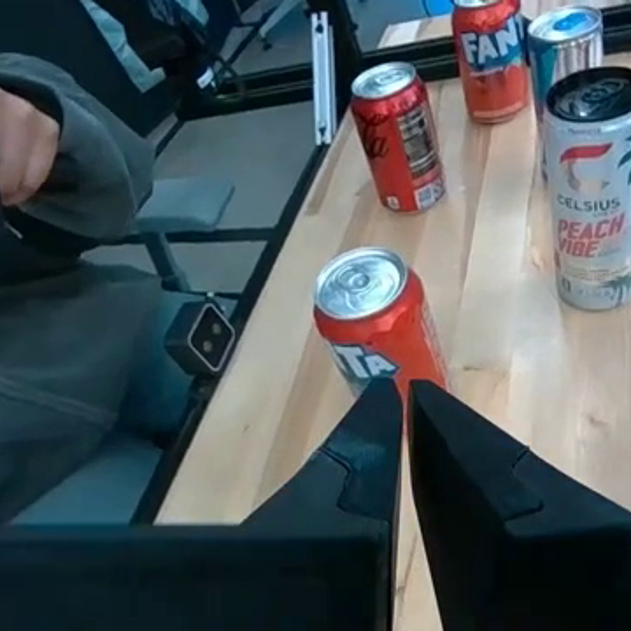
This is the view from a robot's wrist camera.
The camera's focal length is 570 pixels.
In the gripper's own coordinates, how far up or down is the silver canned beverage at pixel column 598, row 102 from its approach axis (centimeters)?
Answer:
Up: 5.4 centimeters
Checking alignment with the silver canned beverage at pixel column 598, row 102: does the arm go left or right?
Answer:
Right
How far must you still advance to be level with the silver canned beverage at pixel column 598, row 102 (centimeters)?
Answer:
23.5 centimeters
